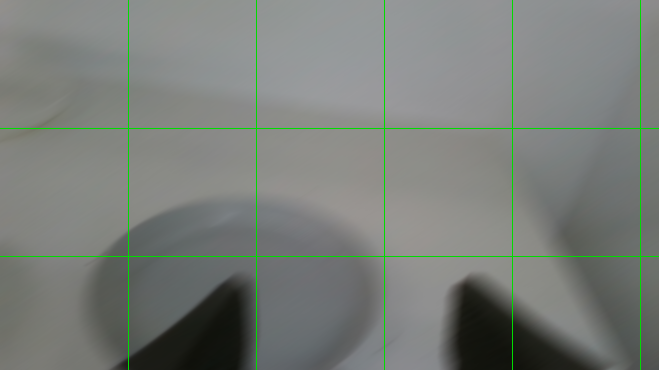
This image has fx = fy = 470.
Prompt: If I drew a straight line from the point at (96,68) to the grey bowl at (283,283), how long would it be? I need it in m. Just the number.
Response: 0.453

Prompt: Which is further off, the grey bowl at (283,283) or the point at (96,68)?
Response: point at (96,68)

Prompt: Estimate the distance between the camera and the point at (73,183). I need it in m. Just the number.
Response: 0.410

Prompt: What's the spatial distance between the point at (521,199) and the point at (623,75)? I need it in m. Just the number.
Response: 0.249

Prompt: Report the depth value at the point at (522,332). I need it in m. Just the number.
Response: 0.088

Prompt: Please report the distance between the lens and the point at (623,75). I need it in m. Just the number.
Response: 0.592

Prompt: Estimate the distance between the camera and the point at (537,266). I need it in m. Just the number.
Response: 0.401

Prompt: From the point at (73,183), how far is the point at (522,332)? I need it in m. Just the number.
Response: 0.415

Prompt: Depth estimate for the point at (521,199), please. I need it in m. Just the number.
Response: 0.495

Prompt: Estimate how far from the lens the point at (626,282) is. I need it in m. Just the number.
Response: 0.545

